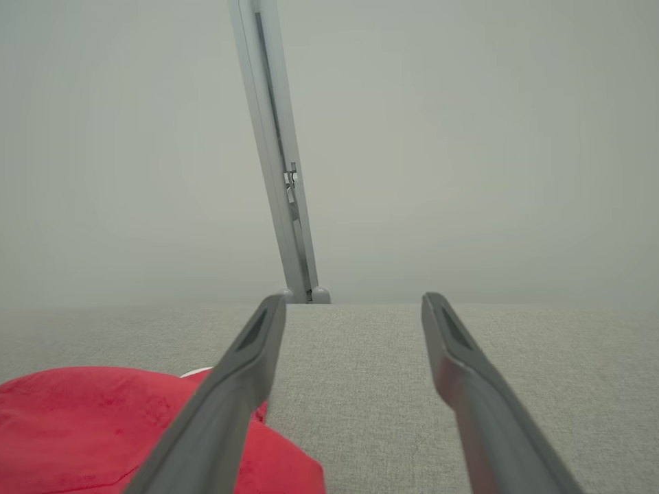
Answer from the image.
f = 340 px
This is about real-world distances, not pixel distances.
### Can you measure the spot at (504,363) to the spot at (193,445)? A rough figure will do.
Approximately 289mm.

### Is the spot at (621,320) farther from the camera than the spot at (193,445), or is it the other way around?
It would be the spot at (621,320).

### How far is the spot at (82,332) from me, looking through this camera? A rough figure will do.
Roughly 424mm from the viewpoint.

### I'm trying to figure out if the spot at (525,194) or the spot at (504,363) is closer to the camera. Which?
The spot at (504,363) sits closer.

### Camera distance of the spot at (458,205)? A rough figure will do.
It's about 595mm away.

### How far back from the lens is the spot at (352,79)? A rough figure will do.
Maybe 568mm.

